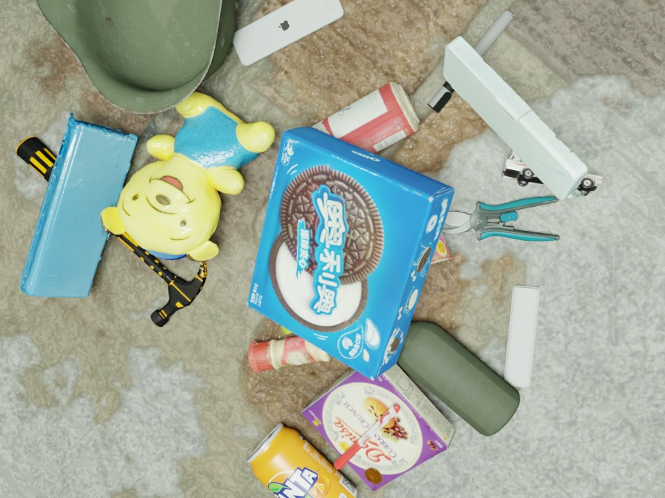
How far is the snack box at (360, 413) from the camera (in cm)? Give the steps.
Edge pixels: (341, 377), (419, 464)
Physical size across the line of sight ~ 15.0 cm
Size in pixels = sqrt((419 - 341)**2 + (464 - 377)**2) = 117 px
Focal length ~ 640 px
Depth = focal length * physical size / size in pixels = 640 * 15.0 / 117 = 82.1 cm
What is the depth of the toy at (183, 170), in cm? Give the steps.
Edge pixels: (222, 105), (150, 252)
Physical size across the line of sight ~ 20.8 cm
Size in pixels = sqrt((222 - 150)**2 + (252 - 105)**2) = 164 px
Depth = focal length * physical size / size in pixels = 640 * 20.8 / 164 = 81.2 cm
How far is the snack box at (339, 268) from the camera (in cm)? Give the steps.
Edge pixels: (376, 154), (310, 343)
Physical size across the line of sight ~ 23.0 cm
Size in pixels = sqrt((376 - 310)**2 + (343 - 154)**2) = 200 px
Depth = focal length * physical size / size in pixels = 640 * 23.0 / 200 = 73.6 cm
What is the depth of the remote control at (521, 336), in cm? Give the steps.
Edge pixels: (526, 286), (517, 387)
Physical size across the line of sight ~ 12.9 cm
Size in pixels = sqrt((526 - 517)**2 + (387 - 286)**2) = 101 px
Depth = focal length * physical size / size in pixels = 640 * 12.9 / 101 = 81.7 cm
